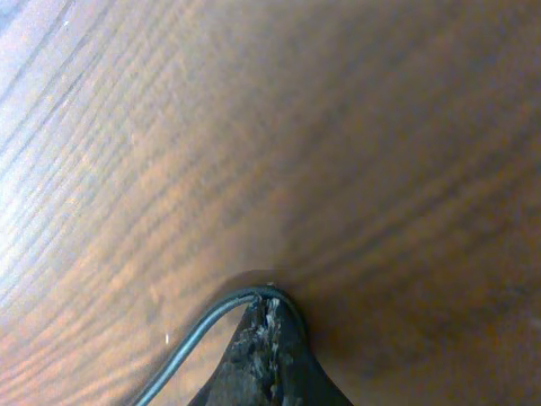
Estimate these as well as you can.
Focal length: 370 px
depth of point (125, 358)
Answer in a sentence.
Its depth is about 13.1 centimeters.

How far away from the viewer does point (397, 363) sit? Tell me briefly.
7.9 centimeters, roughly.

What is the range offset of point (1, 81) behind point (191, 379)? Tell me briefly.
4.6 centimeters.

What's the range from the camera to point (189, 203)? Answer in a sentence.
The depth is 10.8 centimeters.

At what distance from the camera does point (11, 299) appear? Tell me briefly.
Maybe 17.4 centimeters.

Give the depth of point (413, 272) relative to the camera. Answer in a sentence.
It's roughly 7.6 centimeters from the lens.

